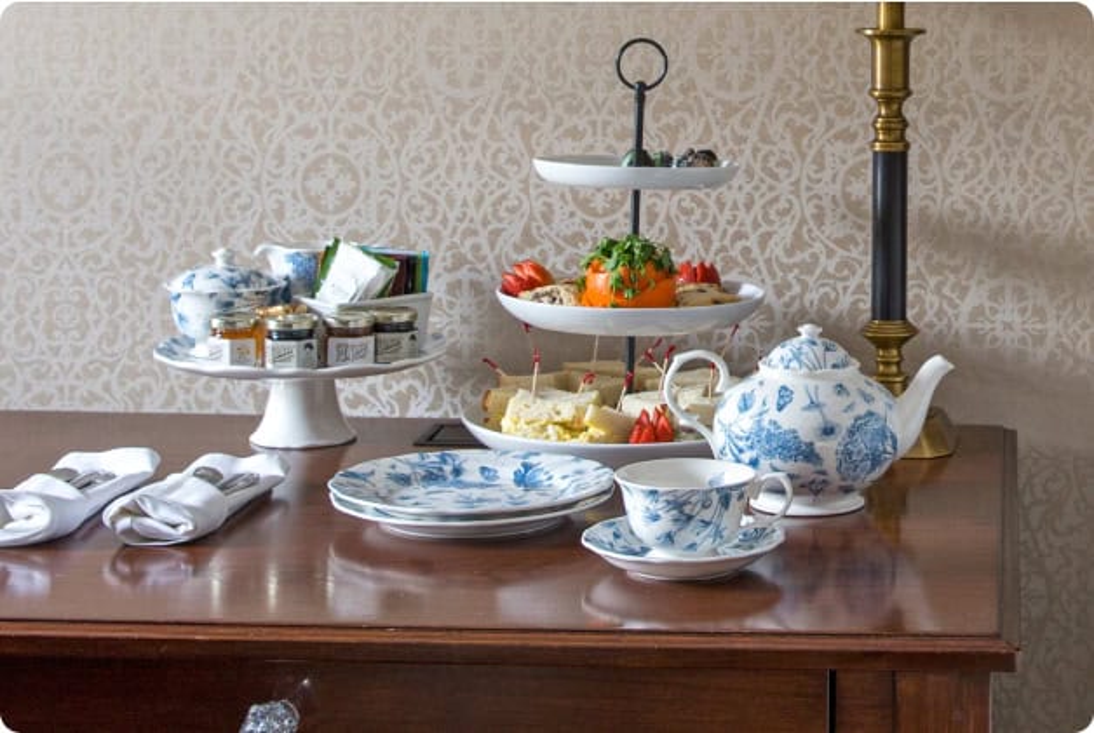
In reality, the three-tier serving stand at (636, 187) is 0.28 m wide.
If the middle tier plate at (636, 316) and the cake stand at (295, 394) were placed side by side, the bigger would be the cake stand.
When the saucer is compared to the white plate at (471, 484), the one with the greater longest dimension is the white plate.
